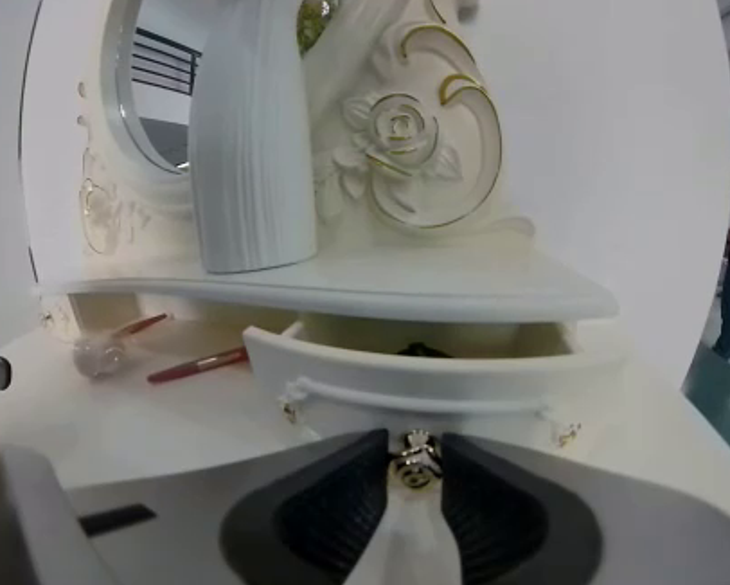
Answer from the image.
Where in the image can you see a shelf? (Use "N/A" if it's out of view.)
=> (398, 283)
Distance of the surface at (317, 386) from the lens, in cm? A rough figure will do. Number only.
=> 12
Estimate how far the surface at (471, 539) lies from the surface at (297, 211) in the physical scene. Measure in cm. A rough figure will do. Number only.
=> 21
